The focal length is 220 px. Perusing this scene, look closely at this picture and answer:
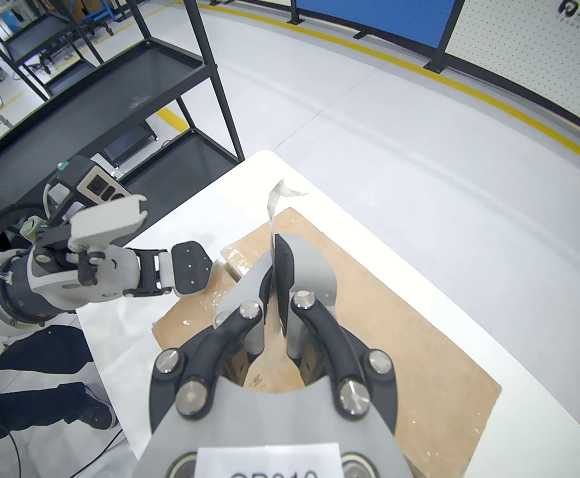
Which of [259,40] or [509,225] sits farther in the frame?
[259,40]

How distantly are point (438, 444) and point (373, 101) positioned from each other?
5.880 feet

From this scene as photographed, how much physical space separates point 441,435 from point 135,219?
30.6cm

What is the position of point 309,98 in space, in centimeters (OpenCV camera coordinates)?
(20.7, -98.4, 153.4)

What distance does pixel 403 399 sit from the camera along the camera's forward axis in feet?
0.663

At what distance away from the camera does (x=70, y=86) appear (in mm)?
559

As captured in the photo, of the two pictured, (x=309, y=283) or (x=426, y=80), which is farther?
(x=426, y=80)

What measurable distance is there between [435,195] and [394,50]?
1.473 meters

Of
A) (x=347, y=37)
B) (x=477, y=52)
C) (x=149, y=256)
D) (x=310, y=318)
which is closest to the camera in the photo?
(x=310, y=318)

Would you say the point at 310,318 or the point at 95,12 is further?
the point at 95,12

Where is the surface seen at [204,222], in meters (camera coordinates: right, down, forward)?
(-0.175, -0.030, 0.505)

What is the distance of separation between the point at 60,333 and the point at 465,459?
1093 millimetres

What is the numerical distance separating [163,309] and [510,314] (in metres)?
1.305

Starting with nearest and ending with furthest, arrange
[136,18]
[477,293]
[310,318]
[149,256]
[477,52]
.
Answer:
[310,318], [149,256], [136,18], [477,293], [477,52]

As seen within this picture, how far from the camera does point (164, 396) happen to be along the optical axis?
5.9cm

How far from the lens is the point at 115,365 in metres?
0.398

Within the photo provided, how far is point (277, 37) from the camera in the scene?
1.945 m

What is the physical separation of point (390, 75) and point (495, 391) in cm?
204.9

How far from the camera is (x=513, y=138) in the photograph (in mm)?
1236

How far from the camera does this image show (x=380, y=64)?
1.649 m

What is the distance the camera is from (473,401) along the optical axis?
0.195 meters

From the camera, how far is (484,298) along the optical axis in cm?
90.4

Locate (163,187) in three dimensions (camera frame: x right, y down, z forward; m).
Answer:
(-0.431, -0.179, 0.807)
